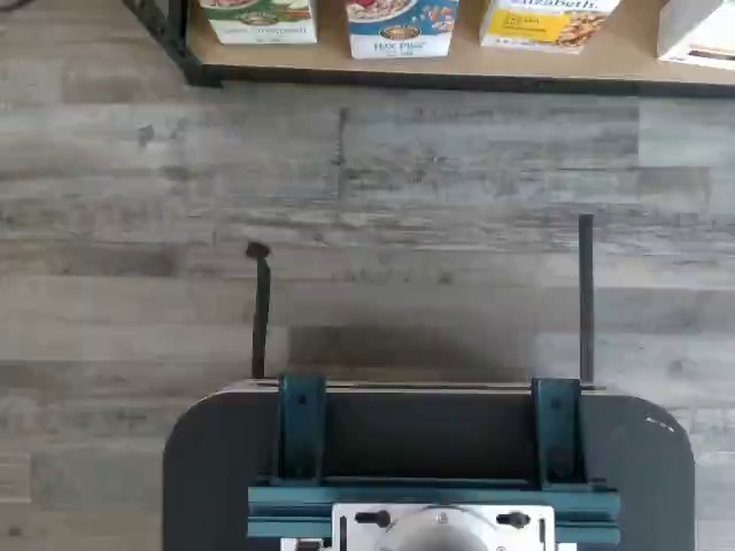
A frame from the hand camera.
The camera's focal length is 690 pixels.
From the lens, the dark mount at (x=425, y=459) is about 0.66 meters away.
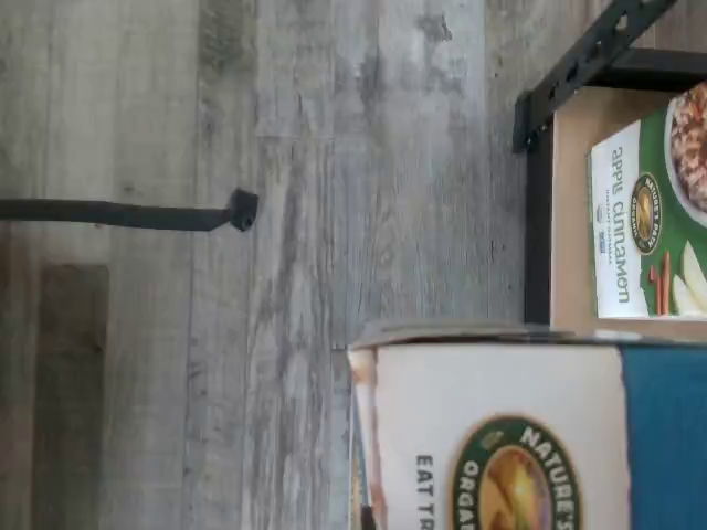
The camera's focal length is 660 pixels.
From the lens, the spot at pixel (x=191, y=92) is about 0.57 meters away.
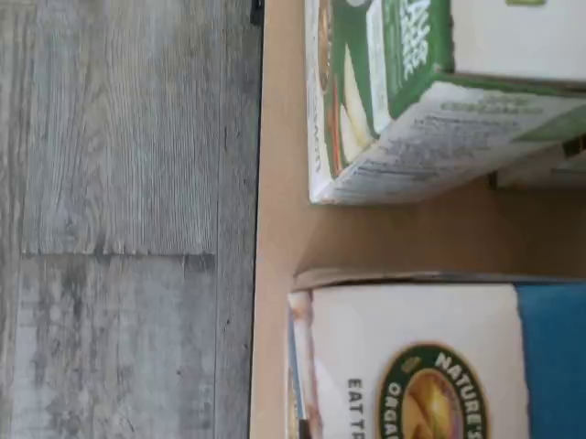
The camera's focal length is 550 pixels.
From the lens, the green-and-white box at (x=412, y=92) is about 0.13 meters away.
